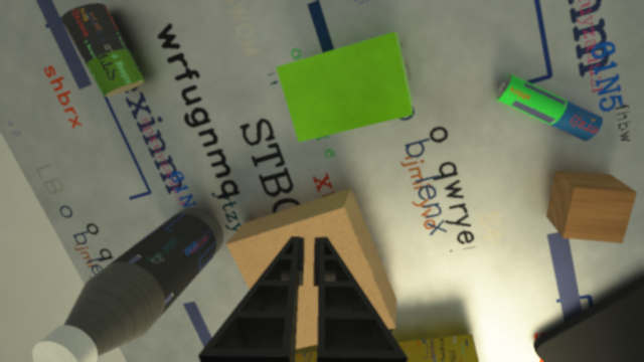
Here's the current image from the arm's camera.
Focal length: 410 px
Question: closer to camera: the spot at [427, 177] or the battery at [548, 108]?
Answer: the battery at [548, 108]

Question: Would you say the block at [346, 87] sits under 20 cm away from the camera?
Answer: no

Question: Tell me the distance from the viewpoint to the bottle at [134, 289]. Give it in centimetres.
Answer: 25.8 cm

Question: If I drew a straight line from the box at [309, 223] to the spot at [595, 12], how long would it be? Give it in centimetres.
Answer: 23.3 cm

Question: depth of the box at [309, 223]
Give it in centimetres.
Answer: 30.2 cm

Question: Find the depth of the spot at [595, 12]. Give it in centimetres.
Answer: 25.7 cm

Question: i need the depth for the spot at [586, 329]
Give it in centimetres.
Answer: 32.0 cm

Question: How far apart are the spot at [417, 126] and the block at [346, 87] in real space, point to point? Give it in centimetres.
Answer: 8.4 cm

